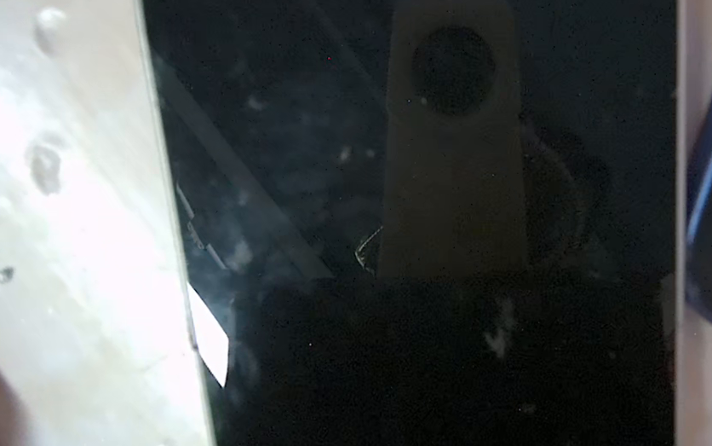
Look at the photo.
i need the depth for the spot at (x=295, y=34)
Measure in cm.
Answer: 7.7 centimetres.
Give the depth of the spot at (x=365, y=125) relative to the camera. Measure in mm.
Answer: 78 millimetres.
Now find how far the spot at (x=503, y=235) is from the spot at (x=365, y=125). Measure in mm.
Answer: 24 millimetres.
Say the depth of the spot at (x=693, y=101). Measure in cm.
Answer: 7.9 centimetres.
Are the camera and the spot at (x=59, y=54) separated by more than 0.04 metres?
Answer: Yes.
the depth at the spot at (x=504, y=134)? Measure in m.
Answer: 0.075 metres.
